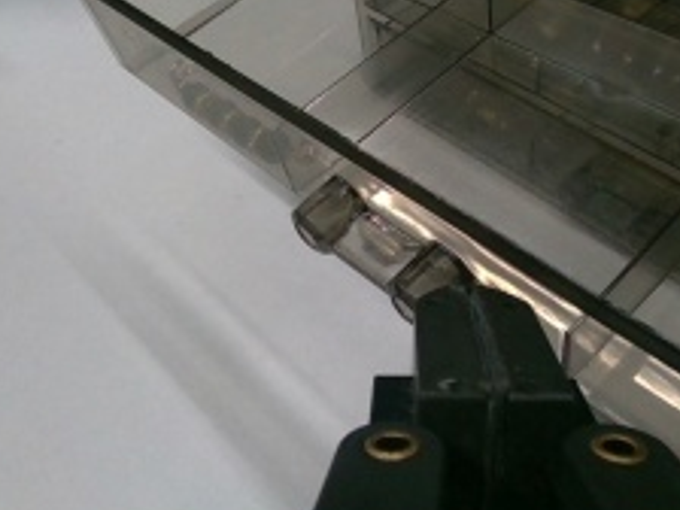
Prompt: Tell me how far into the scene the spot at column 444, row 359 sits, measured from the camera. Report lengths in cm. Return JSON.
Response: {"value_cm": 8.2}

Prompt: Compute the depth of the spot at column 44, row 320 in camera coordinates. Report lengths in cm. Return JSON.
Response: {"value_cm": 22.5}

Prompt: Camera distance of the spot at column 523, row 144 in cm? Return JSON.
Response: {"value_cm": 21.3}

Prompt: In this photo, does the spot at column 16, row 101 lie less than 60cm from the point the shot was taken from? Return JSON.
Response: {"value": true}

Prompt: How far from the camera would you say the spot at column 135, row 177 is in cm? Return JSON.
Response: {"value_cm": 26.3}

